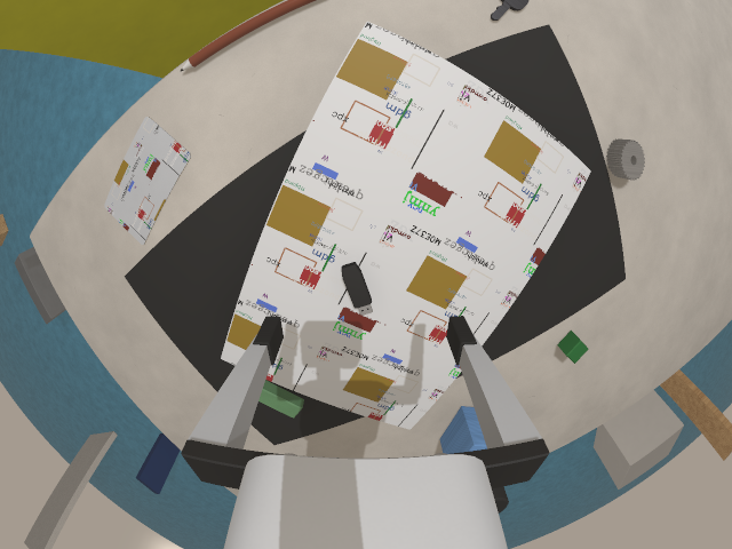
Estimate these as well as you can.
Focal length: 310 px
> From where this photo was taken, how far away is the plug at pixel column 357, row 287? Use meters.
Close to 0.183 meters.
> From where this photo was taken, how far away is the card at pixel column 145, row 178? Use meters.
Close to 0.180 meters.
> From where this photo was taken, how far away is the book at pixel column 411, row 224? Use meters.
Close to 0.176 meters.
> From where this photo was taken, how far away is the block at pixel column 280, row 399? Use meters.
Close to 0.239 meters.
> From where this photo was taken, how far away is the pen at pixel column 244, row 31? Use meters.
Close to 0.140 meters.
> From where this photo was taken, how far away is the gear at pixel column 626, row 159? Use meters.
Close to 0.159 meters.
